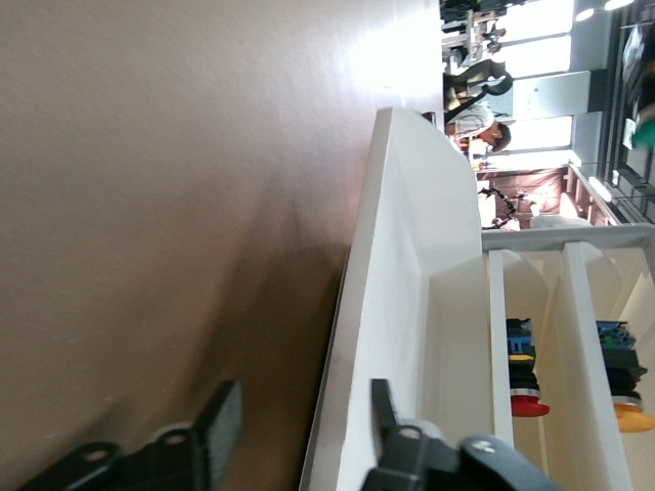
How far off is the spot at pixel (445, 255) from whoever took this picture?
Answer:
I'd estimate 38.0 cm.
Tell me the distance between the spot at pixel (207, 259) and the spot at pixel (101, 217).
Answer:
Roughly 6.7 cm in a straight line.
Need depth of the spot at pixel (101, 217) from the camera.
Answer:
Maybe 15.6 cm.
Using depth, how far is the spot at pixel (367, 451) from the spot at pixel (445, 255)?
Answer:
It comes to 22.0 cm.
